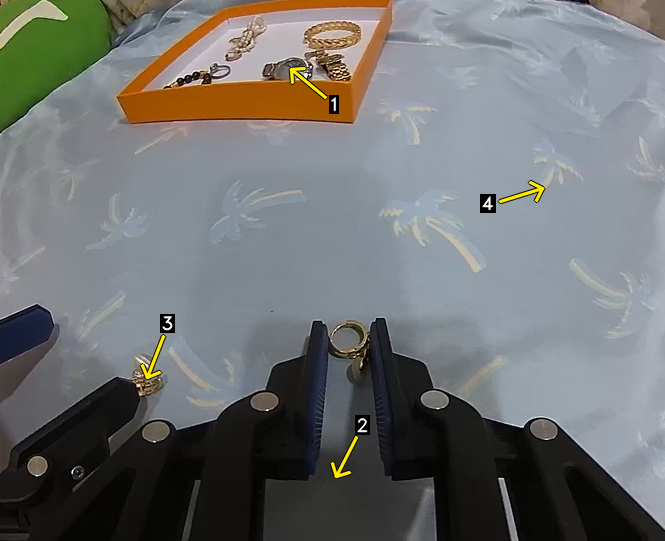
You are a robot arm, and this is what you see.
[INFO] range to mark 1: 23.6 cm
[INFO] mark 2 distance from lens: 10.2 cm
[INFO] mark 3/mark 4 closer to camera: Mark 3
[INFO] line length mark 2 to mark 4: 17.0 cm
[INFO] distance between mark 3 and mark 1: 22.7 cm
